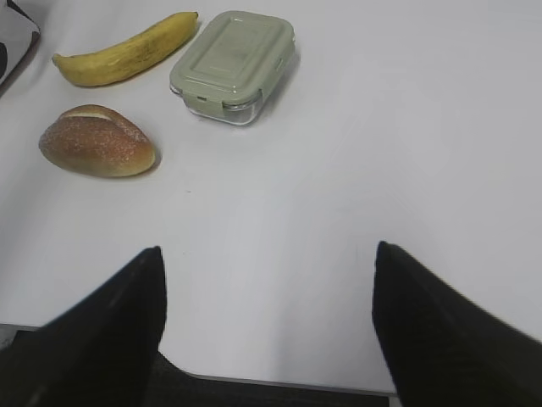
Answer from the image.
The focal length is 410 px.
In camera coordinates, the point at x=55, y=204 has a depth of 0.42 m.
The z-distance from the camera to the point at x=22, y=13 is 0.55 m.
Looking at the point at x=68, y=319 and the point at x=96, y=241, what sits nearer the lens is the point at x=68, y=319.
From the look of it, the point at x=234, y=352 is 0.32 m from the camera.
